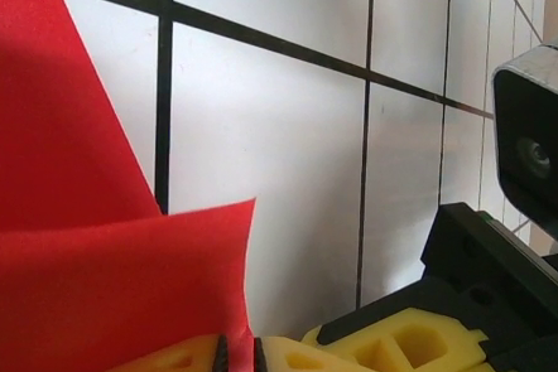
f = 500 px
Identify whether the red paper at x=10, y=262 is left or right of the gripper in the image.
Left
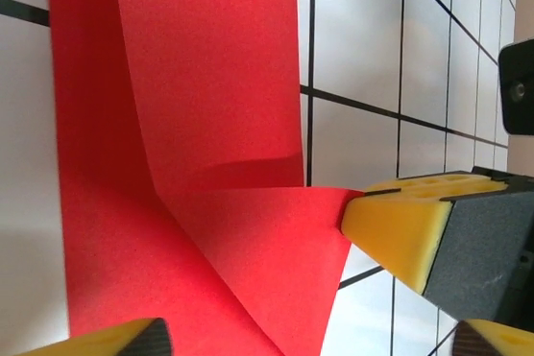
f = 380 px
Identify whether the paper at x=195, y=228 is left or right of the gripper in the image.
Left
